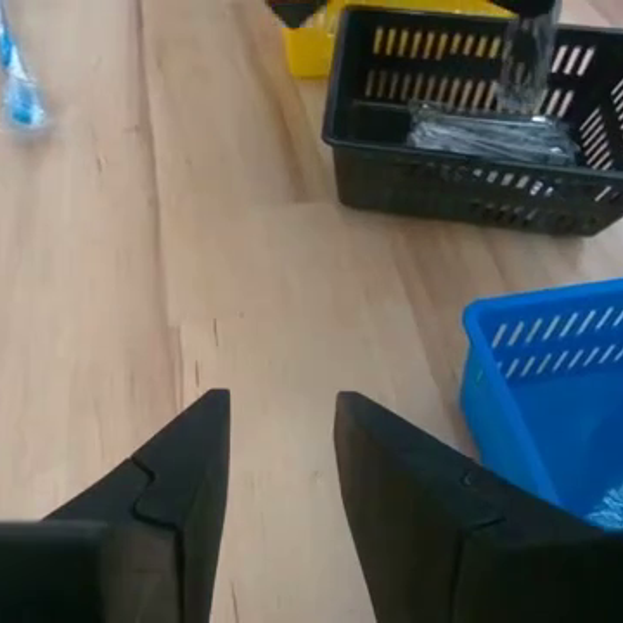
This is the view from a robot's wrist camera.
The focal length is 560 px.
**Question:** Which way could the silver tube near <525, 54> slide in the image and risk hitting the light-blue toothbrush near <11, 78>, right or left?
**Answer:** Left

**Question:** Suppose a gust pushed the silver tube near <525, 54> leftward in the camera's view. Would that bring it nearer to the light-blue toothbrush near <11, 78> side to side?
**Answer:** Yes

